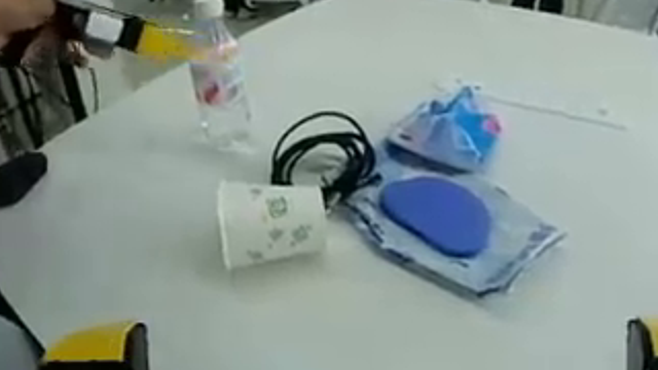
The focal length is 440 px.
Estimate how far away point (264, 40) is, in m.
0.838
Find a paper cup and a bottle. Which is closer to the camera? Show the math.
Paper cup: pixel (274, 223), depth ≈ 32.0 cm
Bottle: pixel (218, 72), depth ≈ 43.7 cm
Depths: 32.0 < 43.7
Closer: paper cup
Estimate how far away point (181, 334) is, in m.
0.275
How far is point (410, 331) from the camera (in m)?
0.290
